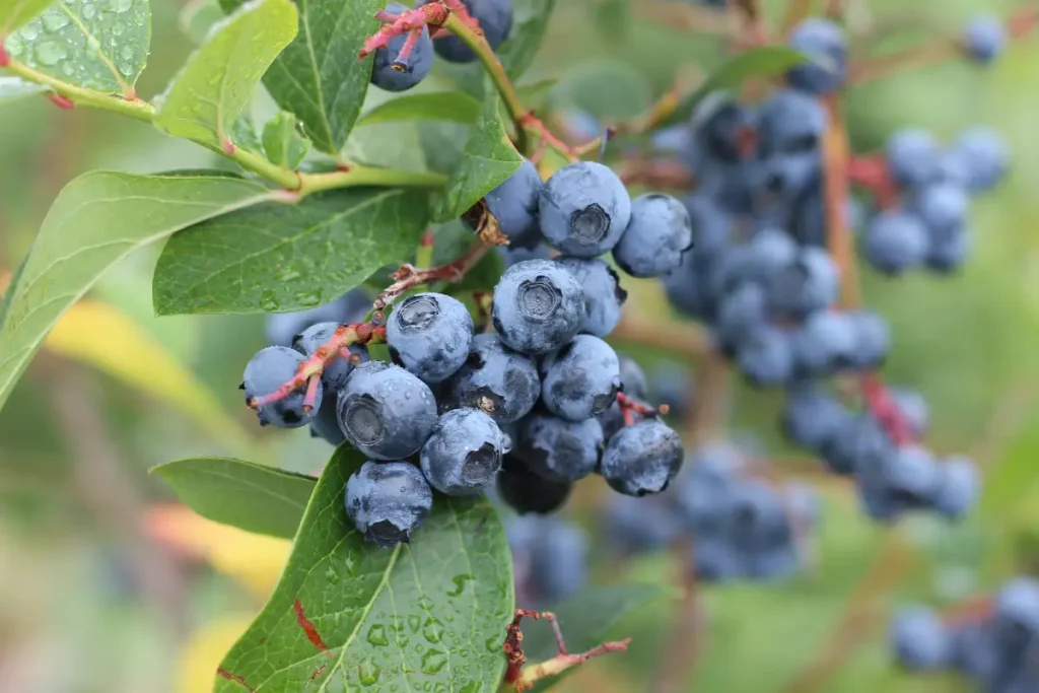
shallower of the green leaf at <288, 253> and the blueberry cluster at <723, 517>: green leaf
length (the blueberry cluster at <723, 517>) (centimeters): 5.4
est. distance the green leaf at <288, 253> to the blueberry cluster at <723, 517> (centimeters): 18.3
